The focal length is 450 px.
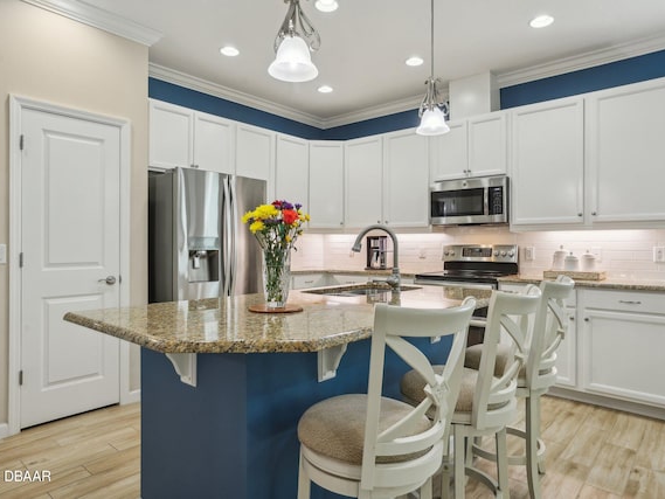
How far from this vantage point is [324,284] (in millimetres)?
5078

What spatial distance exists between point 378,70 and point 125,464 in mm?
3709

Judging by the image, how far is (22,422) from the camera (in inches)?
113

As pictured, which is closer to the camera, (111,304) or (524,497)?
(524,497)

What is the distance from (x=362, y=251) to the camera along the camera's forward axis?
542cm

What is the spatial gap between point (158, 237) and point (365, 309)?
2260 millimetres

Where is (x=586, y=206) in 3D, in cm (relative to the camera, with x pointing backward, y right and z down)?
(-358, 202, -34)

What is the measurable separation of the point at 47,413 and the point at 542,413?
11.2 ft

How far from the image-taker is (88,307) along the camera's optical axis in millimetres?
3171

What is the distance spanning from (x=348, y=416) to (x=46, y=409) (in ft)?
8.37

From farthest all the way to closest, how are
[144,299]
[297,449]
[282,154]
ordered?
[282,154]
[144,299]
[297,449]

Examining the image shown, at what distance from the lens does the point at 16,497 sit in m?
2.11

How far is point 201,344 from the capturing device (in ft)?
4.01

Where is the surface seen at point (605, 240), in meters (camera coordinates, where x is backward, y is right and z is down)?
(-3.77, 2.29, -0.08)

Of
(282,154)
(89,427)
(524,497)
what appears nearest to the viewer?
(524,497)

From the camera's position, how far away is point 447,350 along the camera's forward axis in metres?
2.53

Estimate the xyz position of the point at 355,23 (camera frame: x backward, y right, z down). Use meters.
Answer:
(-3.34, 0.17, -1.68)

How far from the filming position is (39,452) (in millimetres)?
2560

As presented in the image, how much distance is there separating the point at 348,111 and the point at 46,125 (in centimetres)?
341

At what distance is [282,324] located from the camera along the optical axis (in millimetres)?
1533

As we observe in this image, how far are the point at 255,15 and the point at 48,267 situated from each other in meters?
2.26

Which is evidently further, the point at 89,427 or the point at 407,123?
the point at 407,123

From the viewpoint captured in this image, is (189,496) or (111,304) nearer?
(189,496)
